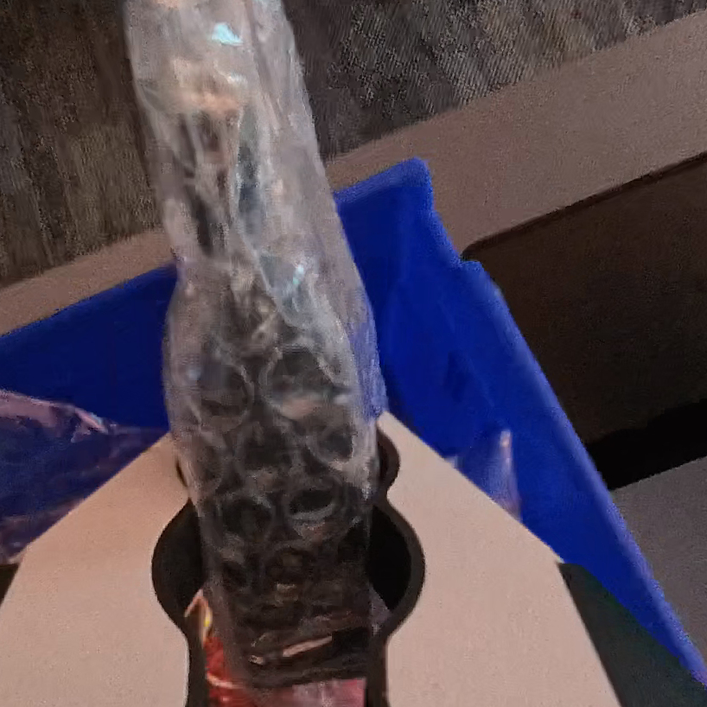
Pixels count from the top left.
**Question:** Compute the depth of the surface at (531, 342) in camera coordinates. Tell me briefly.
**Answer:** From the viewpoint of this photo, the surface at (531, 342) is 0.298m away.

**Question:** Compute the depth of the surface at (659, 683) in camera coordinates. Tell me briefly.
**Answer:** From the viewpoint of this photo, the surface at (659, 683) is 0.074m away.

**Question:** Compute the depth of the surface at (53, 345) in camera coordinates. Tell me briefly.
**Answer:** From the viewpoint of this photo, the surface at (53, 345) is 0.198m away.

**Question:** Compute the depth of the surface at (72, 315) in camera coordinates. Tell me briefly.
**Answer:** From the viewpoint of this photo, the surface at (72, 315) is 0.196m away.

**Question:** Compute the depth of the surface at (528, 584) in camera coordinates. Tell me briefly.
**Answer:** From the viewpoint of this photo, the surface at (528, 584) is 0.088m away.

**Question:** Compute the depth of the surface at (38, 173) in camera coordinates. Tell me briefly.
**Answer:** From the viewpoint of this photo, the surface at (38, 173) is 1.236m away.

